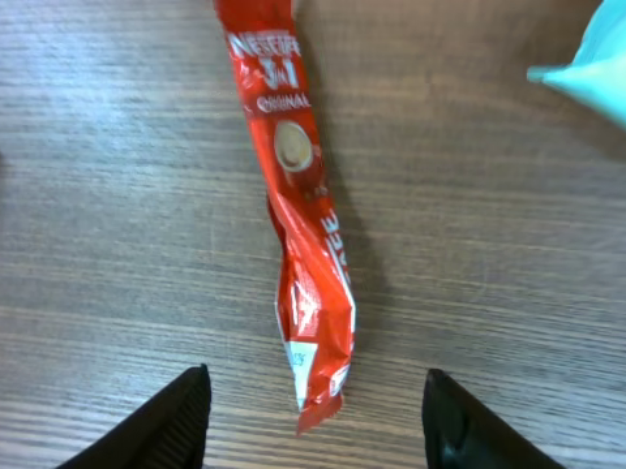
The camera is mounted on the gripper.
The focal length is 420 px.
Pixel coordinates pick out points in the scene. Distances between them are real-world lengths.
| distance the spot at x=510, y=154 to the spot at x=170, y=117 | 12.5cm |
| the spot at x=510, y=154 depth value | 14.4cm |
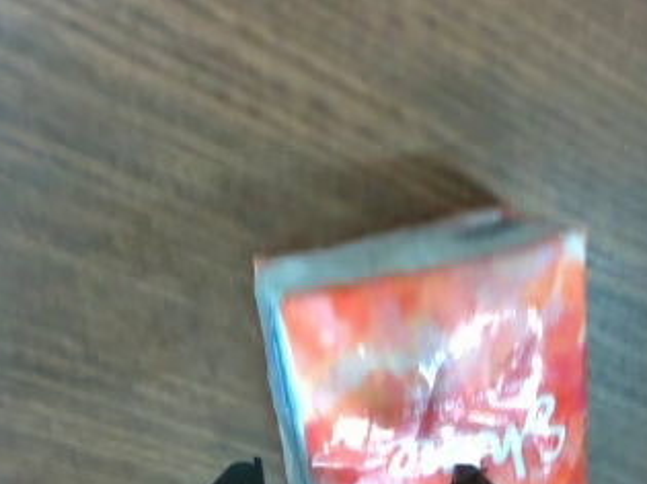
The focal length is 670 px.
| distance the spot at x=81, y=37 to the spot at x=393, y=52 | 5.2cm |
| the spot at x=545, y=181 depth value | 12.9cm |
